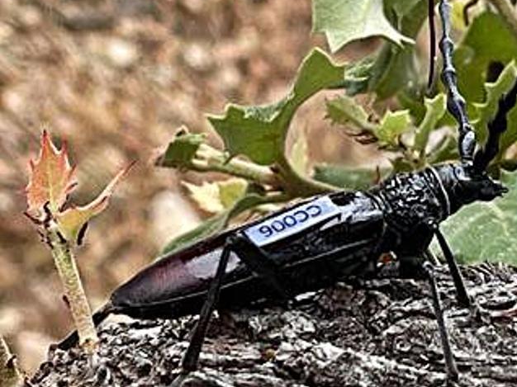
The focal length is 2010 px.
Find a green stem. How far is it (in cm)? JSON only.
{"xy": [73, 288], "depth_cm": 22.7}
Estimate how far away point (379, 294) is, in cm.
23.4
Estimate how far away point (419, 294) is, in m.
0.236
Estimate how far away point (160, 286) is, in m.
0.233
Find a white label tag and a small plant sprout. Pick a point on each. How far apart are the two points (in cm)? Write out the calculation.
White label tag: at (291, 221), depth: about 23.5 cm
Small plant sprout: at (65, 224), depth: about 22.5 cm
Offset across the image: about 2.5 cm
Depth offset = 23.5 - 22.5 = 1.0 cm
Distance = sqrt(offset across the image^2 + depth offset^2) = sqrt(2.5^2 + 1.0^2) = 2.7 cm
